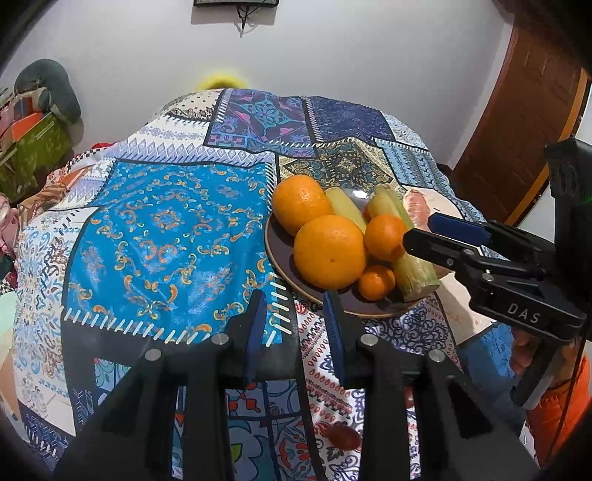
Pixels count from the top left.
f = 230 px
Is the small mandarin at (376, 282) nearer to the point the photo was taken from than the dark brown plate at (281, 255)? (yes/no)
Yes.
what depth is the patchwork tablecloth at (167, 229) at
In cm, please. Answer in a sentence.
The range from the camera to the patchwork tablecloth at (167, 229) is 20.4 cm.
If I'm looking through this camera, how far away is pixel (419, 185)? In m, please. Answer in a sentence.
Along the camera's viewing axis, pixel (419, 185) is 0.411 m out.
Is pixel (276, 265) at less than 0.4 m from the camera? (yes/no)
Yes.
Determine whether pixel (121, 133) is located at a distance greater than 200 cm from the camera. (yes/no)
No.
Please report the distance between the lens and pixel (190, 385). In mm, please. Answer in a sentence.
Pixel (190, 385) has a depth from the camera of 53 mm.
